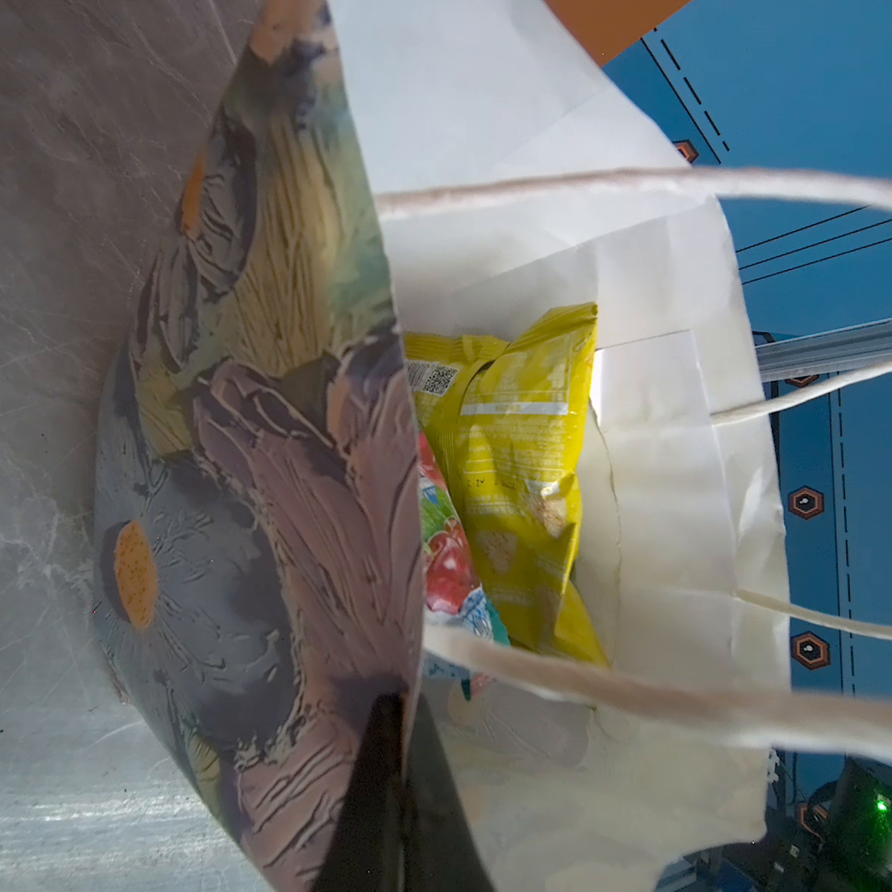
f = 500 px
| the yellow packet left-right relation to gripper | right |
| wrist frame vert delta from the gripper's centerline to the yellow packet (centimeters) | up 0.8 |
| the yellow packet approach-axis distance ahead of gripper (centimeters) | 13.0 |
